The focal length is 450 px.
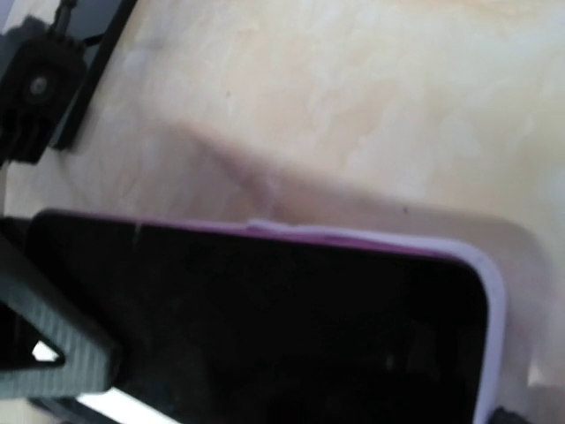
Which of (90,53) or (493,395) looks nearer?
(493,395)

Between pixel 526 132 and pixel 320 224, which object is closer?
pixel 526 132

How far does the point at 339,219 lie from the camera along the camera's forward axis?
0.135 meters

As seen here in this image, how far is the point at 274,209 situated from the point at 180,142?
2.52 inches

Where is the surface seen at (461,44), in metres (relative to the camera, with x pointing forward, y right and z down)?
(0.117, 0.051, -0.047)

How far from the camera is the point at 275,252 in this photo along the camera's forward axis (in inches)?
4.30

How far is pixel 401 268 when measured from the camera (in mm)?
98

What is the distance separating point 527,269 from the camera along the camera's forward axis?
99 millimetres

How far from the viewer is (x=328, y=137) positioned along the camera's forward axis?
0.142 m

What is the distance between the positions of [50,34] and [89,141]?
0.112 metres

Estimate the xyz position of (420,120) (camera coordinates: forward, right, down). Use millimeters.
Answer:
(122, 40, -26)

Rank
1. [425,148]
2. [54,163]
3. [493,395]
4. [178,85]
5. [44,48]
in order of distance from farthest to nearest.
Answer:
[54,163]
[178,85]
[44,48]
[425,148]
[493,395]

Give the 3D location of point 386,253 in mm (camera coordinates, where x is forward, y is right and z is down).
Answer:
(100, 24, 9)

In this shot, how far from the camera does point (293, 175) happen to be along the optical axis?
0.488ft

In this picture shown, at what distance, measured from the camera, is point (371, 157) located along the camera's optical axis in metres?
0.131

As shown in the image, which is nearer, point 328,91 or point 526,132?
point 526,132

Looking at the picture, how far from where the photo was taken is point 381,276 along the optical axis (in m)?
0.100

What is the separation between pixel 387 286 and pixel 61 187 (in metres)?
0.236

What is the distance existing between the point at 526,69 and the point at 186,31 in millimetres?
153

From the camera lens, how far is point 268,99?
16.1 cm

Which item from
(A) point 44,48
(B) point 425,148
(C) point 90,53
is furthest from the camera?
(C) point 90,53

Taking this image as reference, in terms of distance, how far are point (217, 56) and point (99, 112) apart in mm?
101

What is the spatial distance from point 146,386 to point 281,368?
0.042 m
